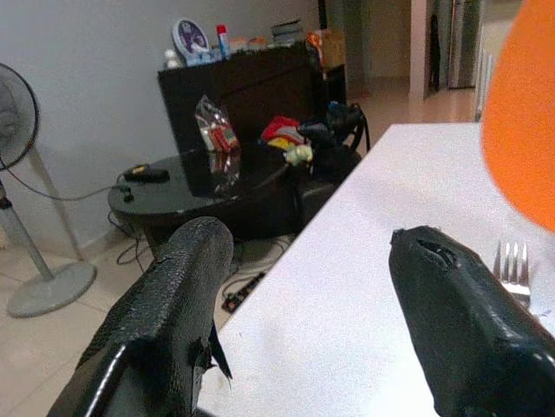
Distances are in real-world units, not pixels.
I'd like to know the distance between the spot at pixel (297, 268) and the spot at pixel (425, 232). No need to be exact. Reply in plain English. That's roughly 314 millimeters.
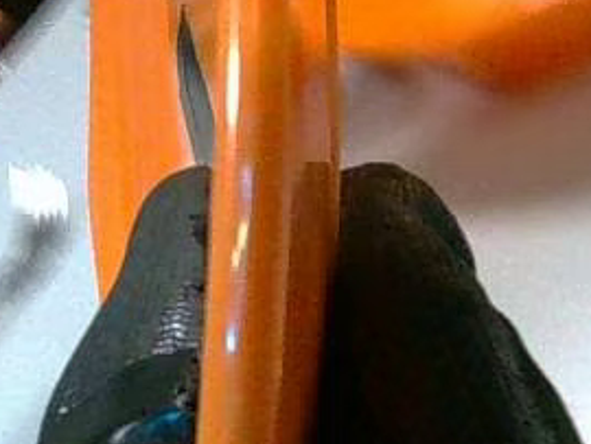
I'd like to know the distance between the spot at pixel (482, 103) and the spot at pixel (535, 405). No need to be exact. Reply in plain English. That's roughly 281 millimeters.
